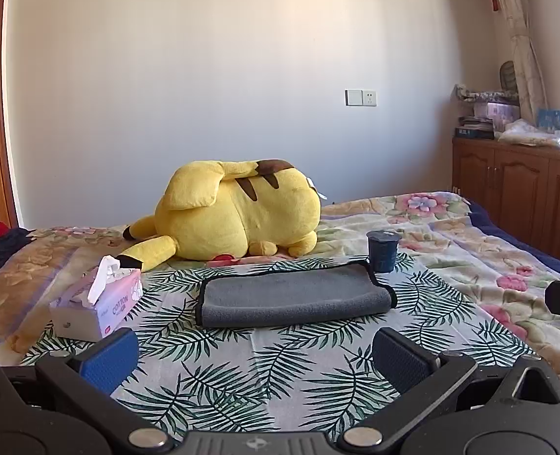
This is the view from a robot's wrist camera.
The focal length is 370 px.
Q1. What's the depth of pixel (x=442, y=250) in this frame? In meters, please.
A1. 0.815 meters

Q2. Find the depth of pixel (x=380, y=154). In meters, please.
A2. 1.879 meters

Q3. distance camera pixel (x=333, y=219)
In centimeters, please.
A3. 106.9 centimeters

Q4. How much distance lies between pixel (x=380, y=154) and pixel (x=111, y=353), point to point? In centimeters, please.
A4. 191.7 centimeters

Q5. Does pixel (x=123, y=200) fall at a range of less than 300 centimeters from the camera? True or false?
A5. true

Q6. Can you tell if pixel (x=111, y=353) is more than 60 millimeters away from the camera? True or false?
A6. true

